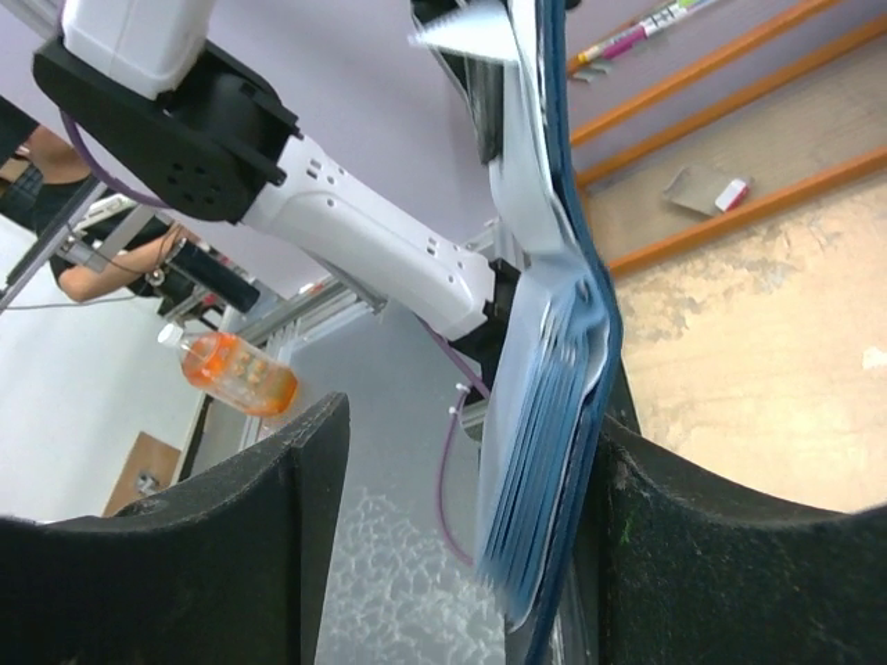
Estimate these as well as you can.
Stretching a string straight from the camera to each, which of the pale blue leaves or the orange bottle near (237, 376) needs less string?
The pale blue leaves.
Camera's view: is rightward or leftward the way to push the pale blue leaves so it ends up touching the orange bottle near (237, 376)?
Leftward.
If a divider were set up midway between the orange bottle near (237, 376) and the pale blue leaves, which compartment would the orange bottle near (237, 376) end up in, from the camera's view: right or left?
Left.
